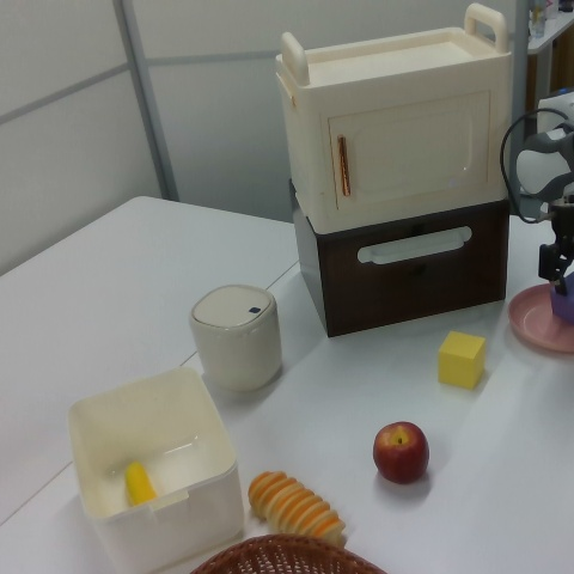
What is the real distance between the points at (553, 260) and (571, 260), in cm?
3.7
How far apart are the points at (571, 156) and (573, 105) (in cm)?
16.4
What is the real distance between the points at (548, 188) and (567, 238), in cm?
20.4
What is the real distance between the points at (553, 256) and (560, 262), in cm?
3.8
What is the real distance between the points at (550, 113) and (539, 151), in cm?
12.6
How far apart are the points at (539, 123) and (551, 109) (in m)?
0.036
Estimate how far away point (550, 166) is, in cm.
102.0
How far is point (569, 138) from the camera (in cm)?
97.4
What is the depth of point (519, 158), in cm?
107.5
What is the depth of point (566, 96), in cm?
110.8
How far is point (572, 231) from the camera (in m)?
1.207
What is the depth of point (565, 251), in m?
1.232
